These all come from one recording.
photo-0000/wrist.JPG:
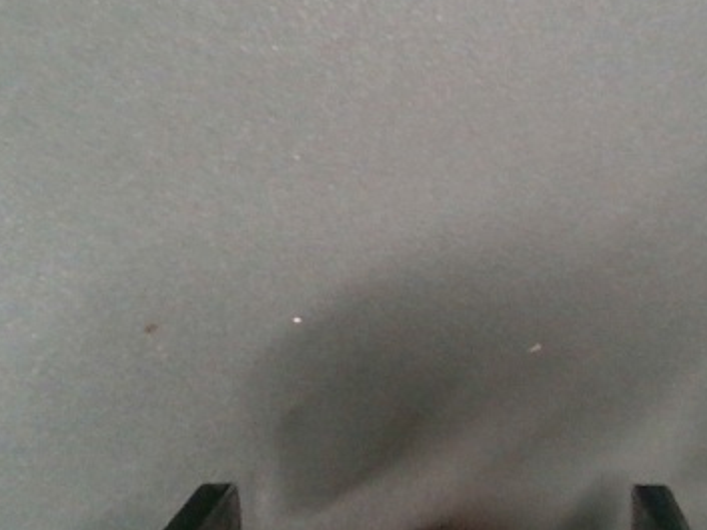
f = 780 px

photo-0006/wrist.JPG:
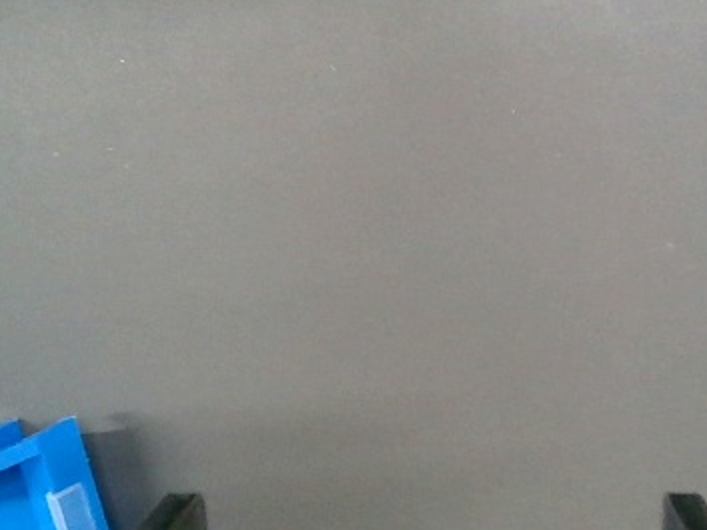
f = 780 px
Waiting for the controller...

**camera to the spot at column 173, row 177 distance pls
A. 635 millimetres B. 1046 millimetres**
A

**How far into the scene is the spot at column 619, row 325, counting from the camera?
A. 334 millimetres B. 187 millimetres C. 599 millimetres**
C

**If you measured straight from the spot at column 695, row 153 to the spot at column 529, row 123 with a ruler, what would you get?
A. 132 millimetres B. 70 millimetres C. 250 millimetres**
A

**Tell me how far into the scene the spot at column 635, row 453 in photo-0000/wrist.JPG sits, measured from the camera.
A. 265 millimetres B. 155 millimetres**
B

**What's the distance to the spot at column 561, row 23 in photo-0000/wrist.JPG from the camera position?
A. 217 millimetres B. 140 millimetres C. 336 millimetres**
B

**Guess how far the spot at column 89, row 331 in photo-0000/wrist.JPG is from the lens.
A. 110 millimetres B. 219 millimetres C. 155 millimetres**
C

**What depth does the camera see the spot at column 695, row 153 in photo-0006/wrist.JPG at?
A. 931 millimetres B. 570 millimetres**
B

